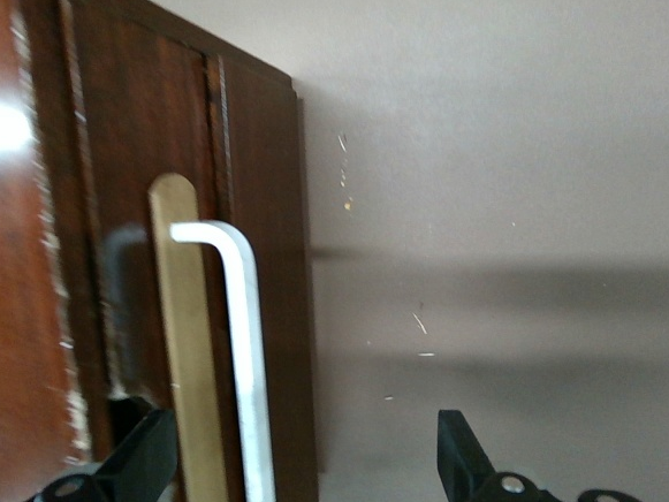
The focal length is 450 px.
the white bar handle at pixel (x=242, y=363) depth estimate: 7.3 inches
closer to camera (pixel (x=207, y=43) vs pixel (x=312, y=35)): Pixel (x=207, y=43)
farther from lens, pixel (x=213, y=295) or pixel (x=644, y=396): Pixel (x=644, y=396)
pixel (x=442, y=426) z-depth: 5.4 inches
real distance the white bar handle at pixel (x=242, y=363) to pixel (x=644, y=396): 10.5 inches
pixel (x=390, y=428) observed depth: 13.7 inches
